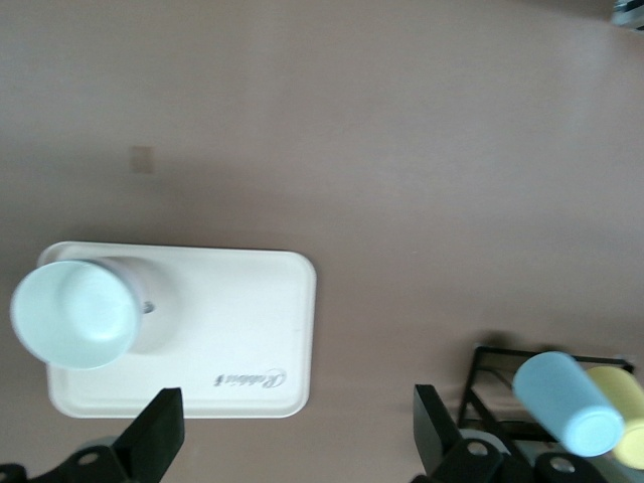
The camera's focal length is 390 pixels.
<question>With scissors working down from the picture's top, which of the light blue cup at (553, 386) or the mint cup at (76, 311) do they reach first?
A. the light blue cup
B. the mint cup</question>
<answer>B</answer>
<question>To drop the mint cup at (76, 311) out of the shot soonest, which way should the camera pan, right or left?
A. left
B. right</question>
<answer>B</answer>
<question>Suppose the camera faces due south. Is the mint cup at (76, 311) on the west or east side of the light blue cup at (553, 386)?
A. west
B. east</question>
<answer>B</answer>
